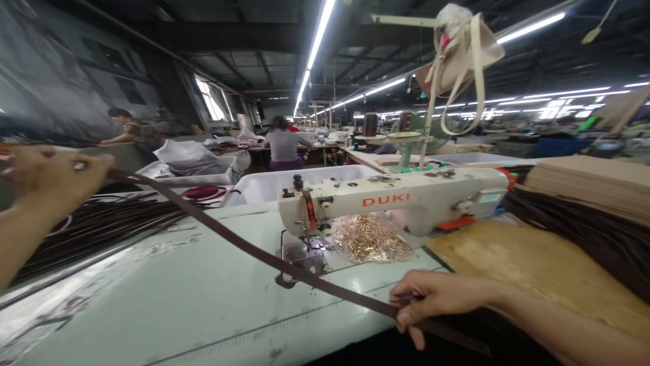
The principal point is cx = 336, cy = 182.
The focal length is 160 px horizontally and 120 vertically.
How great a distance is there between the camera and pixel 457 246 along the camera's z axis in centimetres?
37.1

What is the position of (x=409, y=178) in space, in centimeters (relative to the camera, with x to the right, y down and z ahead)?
(16.6, -1.1, 35.5)

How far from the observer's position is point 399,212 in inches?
18.00

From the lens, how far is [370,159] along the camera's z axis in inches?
58.03

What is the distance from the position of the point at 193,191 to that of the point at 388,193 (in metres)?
0.972

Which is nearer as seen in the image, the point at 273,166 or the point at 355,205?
the point at 355,205

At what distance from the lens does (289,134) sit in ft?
5.160

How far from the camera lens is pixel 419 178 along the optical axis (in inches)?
13.93

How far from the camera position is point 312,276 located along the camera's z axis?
0.221 metres

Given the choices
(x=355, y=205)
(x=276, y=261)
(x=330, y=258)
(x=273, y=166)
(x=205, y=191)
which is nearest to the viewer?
(x=276, y=261)

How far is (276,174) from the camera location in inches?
48.98

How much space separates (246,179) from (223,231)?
986mm

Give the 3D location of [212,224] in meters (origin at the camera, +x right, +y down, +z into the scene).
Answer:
(-0.184, 0.084, 0.231)

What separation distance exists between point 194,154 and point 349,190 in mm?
1738

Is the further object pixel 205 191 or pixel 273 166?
pixel 273 166

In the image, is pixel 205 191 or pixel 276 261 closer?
pixel 276 261

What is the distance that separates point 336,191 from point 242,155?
77.12 inches

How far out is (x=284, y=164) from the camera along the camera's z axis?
1884mm

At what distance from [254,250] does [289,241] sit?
21.4cm

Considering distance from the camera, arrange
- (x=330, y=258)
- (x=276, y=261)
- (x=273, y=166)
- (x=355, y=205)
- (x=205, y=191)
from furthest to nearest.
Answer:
(x=273, y=166) → (x=205, y=191) → (x=330, y=258) → (x=355, y=205) → (x=276, y=261)

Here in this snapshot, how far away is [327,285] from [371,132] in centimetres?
61.3

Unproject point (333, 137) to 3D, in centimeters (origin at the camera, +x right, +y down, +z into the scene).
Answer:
(-6.8, -127.4, 339.6)

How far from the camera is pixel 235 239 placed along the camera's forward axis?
22.4cm
